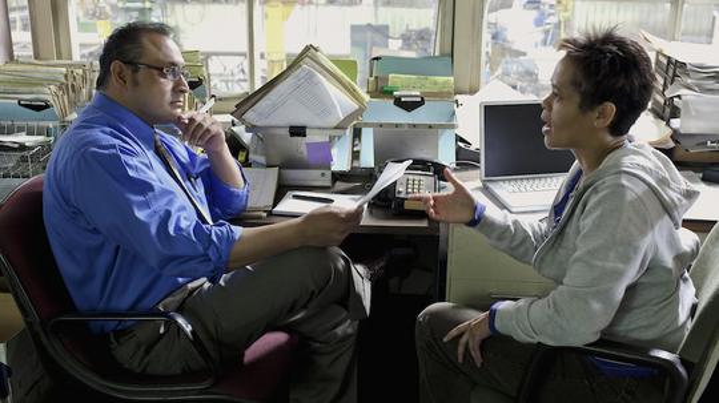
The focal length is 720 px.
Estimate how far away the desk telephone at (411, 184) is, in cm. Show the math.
Edges: (377, 175), (443, 175)
True size across the line of sight ≈ 19.3 cm
Size in pixels = 443 - 377 = 66 px
Depth = focal length * true size / size in pixels = 720 * 19.3 / 66 = 210.5 cm
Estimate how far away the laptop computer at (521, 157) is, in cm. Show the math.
Edges: (527, 100), (527, 213)
True size across the line of sight ≈ 35.2 cm
Size in pixels = 213 - 100 = 113 px
Depth = focal length * true size / size in pixels = 720 * 35.2 / 113 = 224.3 cm
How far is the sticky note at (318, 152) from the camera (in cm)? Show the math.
Edges: (306, 152), (331, 152)
True size across the line of sight ≈ 8.1 cm
Size in pixels = 331 - 306 = 25 px
Depth = focal length * true size / size in pixels = 720 * 8.1 / 25 = 233.3 cm
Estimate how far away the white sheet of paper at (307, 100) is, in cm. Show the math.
Edges: (250, 108), (357, 108)
True size across the line of sight ≈ 33.1 cm
Size in pixels = 357 - 250 = 107 px
Depth = focal length * true size / size in pixels = 720 * 33.1 / 107 = 222.7 cm
